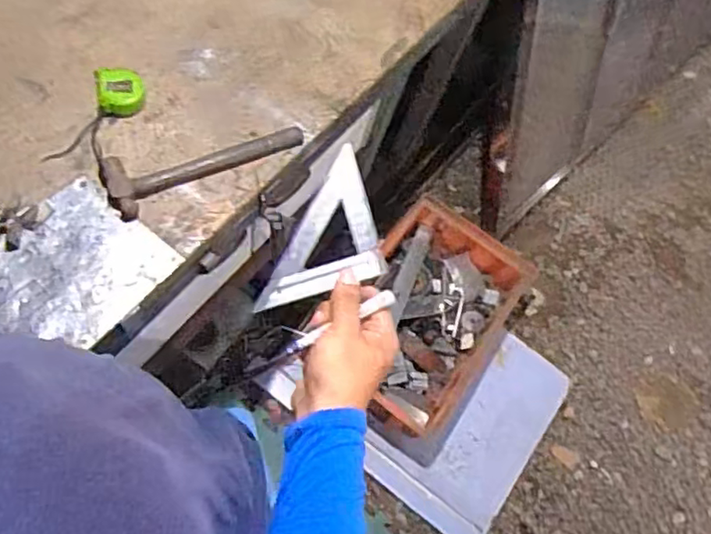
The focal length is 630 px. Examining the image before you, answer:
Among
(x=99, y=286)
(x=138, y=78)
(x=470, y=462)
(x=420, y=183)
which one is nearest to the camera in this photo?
(x=99, y=286)

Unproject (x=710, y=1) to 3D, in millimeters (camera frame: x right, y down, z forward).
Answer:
(1372, -1027, 2424)

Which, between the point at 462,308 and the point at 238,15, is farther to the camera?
the point at 462,308

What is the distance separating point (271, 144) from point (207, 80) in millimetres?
149

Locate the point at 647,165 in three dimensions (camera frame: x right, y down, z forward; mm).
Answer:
(969, -338, 2087)

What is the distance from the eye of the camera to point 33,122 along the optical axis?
0.860 metres

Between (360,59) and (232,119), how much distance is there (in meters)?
0.241

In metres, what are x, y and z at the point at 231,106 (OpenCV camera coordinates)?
(-0.187, -0.242, 0.946)

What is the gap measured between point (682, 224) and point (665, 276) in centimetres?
21.7

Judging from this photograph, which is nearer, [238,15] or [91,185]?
[91,185]

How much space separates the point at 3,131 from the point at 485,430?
130.4cm

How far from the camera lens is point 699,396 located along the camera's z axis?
1.802 metres

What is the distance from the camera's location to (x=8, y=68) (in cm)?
86.8

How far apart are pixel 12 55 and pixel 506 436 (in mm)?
1383

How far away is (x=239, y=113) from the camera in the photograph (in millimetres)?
944

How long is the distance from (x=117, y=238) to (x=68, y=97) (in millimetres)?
222

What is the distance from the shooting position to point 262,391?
1.598 metres

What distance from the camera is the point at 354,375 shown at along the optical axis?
1.678 feet

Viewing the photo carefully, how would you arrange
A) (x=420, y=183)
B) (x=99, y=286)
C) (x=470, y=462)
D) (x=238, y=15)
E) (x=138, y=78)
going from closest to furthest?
(x=99, y=286), (x=138, y=78), (x=238, y=15), (x=470, y=462), (x=420, y=183)

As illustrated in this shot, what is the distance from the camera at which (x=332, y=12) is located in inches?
40.40

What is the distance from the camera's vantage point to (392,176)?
1.946m

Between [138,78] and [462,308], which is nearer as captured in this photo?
[138,78]

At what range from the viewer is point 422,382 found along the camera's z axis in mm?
1655
